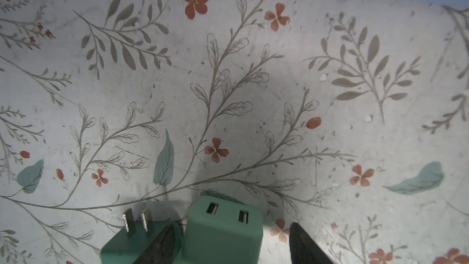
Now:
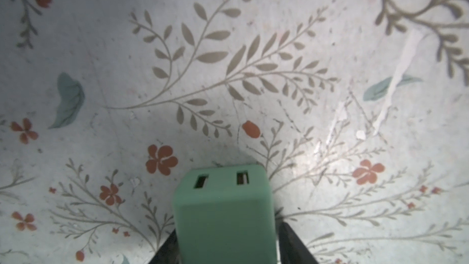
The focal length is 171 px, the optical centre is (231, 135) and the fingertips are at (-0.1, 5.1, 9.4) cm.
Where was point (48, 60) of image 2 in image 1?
[435, 148]
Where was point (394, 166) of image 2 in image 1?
out of view
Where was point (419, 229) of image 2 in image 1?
out of view
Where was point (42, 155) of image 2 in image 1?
[357, 200]
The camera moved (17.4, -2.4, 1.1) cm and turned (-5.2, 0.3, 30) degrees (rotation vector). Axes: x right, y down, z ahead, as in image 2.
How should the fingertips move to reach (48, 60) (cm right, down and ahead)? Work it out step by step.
Match in image 1: (435, 148)
Lens distortion: small
With the camera's turn undone = (435, 148) rotated by (5.2, -0.3, -30) degrees = (413, 28)
Disparity in x = 413 − 48 = 365 px
Pixels from centre = 413 − 231 = 182 px
Depth = (focal length × move right − pixels from centre × move ahead) ÷ disparity = (171 × 17.4 − 182 × 1.1) ÷ 365 = (2975.4 − 200.2) ÷ 365 = 2775.2 ÷ 365 = 7.6 cm
Right of the camera = (x − centre x) × depth ÷ focal length = (48 − 231) × 7.6 ÷ 171 = -8.1 cm
Down from the camera = (y − centre y) × depth ÷ focal length = (60 − 135) × 7.6 ÷ 171 = -3.3 cm
Offset = (right, down, depth) − fingertips = (-8.1, -3.3, 7.6) − (-0.1, 5.1, 9.4) = (-8.0, -8.4, -1.8) cm
Between the fingers? no
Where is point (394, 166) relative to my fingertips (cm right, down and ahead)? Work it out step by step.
Match in image 1: out of view, so can't triangulate
Depth ≈ 8.5 cm
Right of the camera = (x − centre x) × depth ÷ focal length = (394 − 231) × 8.5 ÷ 171 = 8.1 cm
Down from the camera = (y − centre y) × depth ÷ focal length = (166 − 135) × 8.5 ÷ 171 = 1.5 cm
Offset = (right, down, depth) − fingertips = (8.1, 1.5, 8.5) − (-0.1, 5.1, 9.4) = (8.2, -3.6, -0.9) cm
Between the fingers? no
